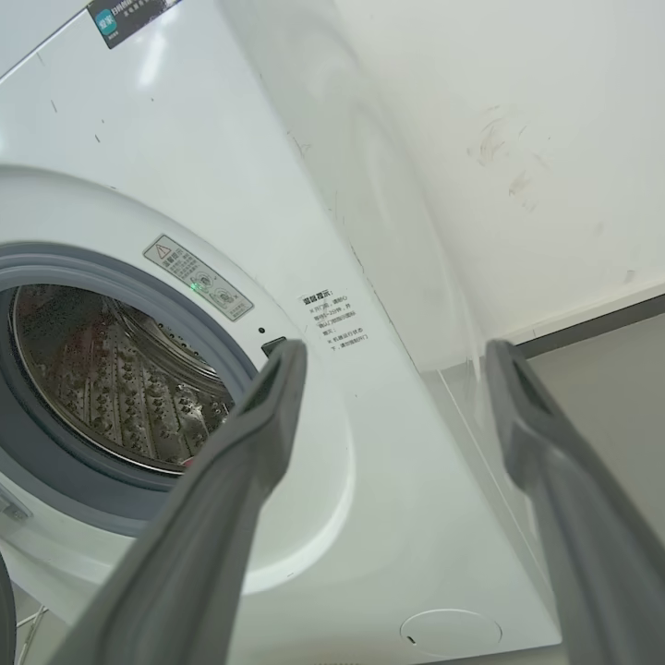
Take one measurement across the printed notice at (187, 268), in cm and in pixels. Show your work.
Physical size ≈ 8.3 cm
Edge pixels: (153, 243), (246, 312)
Size in the image = √((246 - 153)² + (312 - 243)²) = 116 px
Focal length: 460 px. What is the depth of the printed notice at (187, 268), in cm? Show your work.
Depth = focal length · physical size / size in the image = 460 · 8.3 / 116 = 32.9 cm
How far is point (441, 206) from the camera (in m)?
0.907
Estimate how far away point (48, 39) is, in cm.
25.8
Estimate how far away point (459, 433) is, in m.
0.396
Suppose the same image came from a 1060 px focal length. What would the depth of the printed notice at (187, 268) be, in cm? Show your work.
Depth = focal length · physical size / size in the image = 1060 · 8.3 / 116 = 75.8 cm
